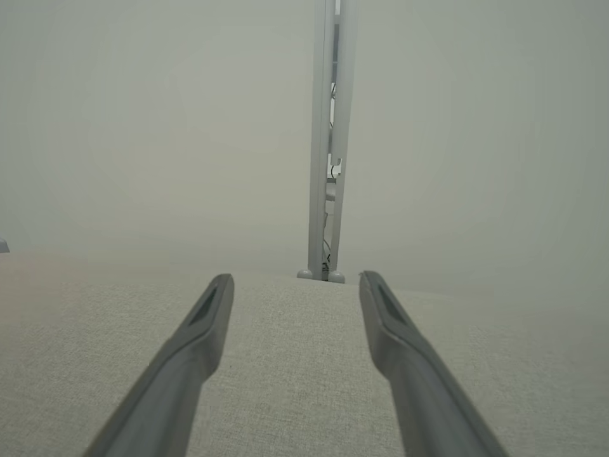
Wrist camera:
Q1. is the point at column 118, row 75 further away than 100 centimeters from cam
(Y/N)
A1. N

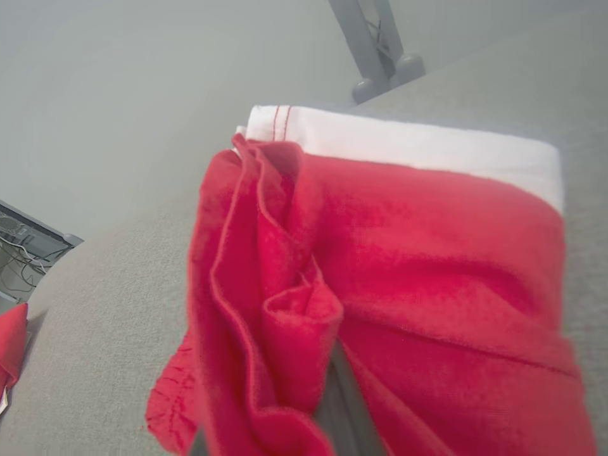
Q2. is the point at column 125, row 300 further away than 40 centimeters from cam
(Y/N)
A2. N

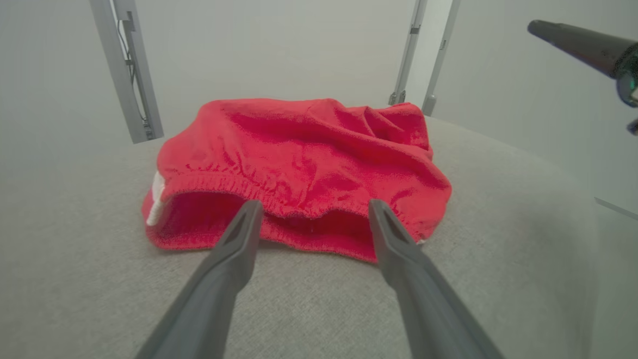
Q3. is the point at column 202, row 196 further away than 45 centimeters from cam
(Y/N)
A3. N

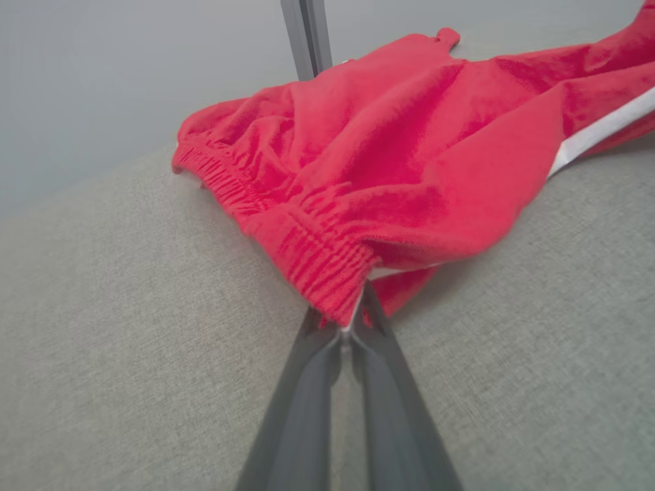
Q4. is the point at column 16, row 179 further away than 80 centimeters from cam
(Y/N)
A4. N

